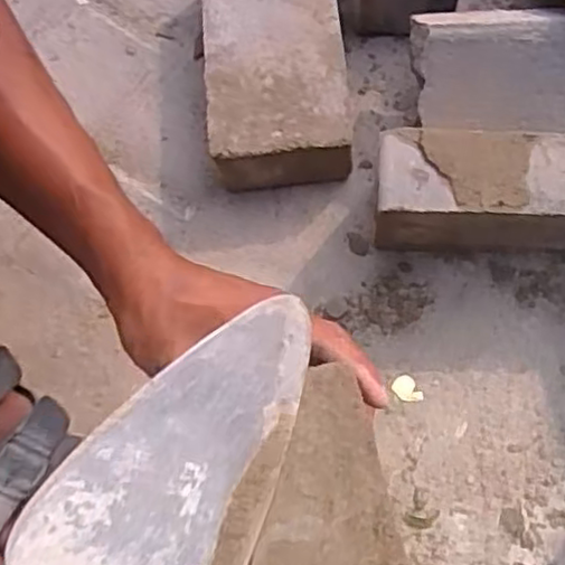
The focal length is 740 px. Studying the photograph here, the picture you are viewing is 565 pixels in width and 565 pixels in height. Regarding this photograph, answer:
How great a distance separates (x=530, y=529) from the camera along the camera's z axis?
20.06 inches

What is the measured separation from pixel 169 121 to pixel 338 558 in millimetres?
409

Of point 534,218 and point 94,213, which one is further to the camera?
point 534,218

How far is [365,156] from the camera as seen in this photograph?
602 millimetres

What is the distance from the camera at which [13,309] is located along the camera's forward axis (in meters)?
0.584

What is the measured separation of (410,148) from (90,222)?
0.211m

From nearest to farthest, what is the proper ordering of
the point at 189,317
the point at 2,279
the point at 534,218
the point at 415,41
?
the point at 189,317 < the point at 534,218 < the point at 415,41 < the point at 2,279

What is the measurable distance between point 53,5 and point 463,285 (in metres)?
0.429

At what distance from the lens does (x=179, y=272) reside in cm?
40.7

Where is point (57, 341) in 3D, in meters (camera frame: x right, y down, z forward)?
(-0.157, 0.040, 0.576)

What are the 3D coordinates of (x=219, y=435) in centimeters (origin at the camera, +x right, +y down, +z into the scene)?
(-2.4, 6.2, 32.4)

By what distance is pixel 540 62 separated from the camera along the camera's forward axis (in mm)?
499

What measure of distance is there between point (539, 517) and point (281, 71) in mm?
374

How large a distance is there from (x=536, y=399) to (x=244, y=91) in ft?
1.042

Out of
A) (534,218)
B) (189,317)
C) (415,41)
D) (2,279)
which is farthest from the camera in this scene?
(2,279)

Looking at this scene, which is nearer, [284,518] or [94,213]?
[284,518]

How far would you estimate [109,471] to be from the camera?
0.984ft

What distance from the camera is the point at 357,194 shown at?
592 mm

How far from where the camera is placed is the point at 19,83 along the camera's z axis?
1.332ft

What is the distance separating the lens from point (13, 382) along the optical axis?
521 mm

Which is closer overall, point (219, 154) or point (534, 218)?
point (534, 218)

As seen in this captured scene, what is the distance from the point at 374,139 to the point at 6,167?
295 millimetres

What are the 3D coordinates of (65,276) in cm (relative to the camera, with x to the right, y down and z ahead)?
(-15.5, -0.7, 58.1)
